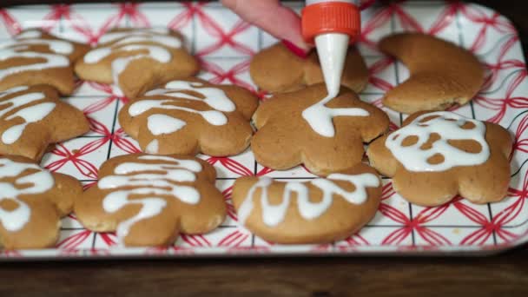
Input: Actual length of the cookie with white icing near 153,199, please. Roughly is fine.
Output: Measured end to end, the cookie with white icing near 153,199 is approximately 7 centimetres.
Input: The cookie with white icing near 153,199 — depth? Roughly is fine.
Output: The cookie with white icing near 153,199 appears at a camera distance of 48 centimetres.
